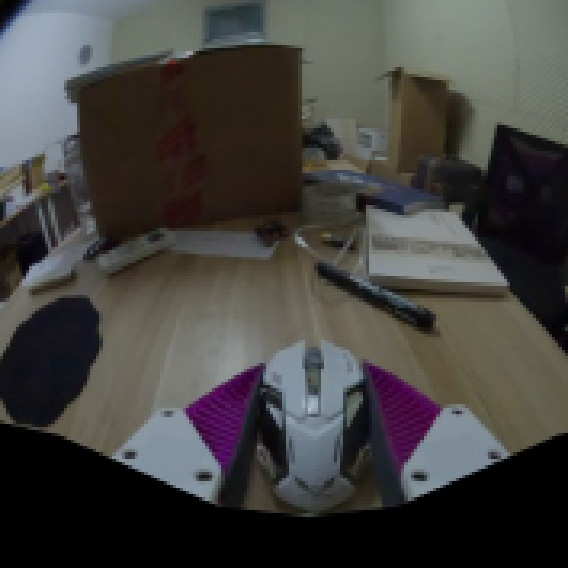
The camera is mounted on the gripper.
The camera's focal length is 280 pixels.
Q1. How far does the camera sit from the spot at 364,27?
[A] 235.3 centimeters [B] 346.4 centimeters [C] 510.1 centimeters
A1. A

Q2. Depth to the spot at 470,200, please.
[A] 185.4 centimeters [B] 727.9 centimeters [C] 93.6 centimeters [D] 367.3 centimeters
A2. C

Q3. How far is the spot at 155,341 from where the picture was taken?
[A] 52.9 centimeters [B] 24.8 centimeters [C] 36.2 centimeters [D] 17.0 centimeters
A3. B

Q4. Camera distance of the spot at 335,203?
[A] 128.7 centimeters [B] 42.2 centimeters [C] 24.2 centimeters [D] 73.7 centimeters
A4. B

